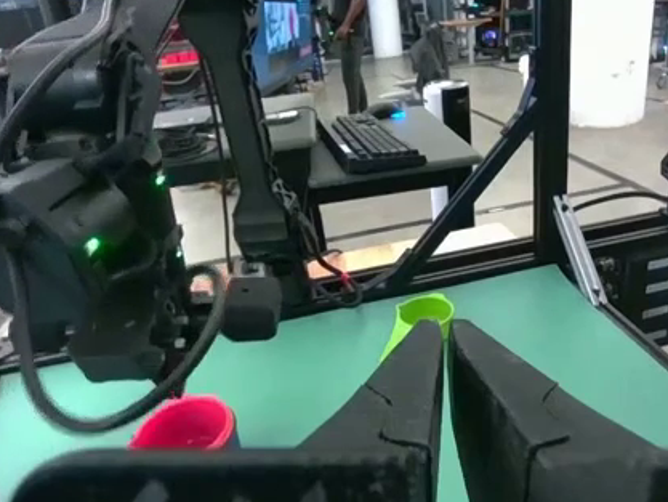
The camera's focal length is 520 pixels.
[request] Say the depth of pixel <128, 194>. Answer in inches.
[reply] approx. 13.5 inches
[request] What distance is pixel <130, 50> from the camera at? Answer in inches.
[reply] approx. 12.9 inches
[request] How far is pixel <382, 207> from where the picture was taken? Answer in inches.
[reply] approx. 121.6 inches
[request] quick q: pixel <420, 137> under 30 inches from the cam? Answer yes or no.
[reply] no
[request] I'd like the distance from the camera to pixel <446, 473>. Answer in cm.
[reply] approx. 42.3 centimeters
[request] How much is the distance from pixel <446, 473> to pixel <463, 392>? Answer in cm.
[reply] approx. 38.3 centimeters
